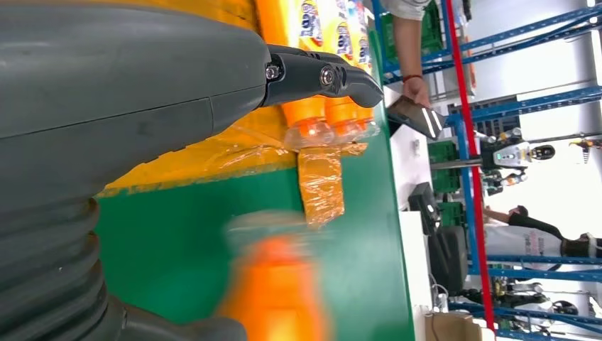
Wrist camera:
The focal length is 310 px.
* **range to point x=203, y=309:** 272 mm.
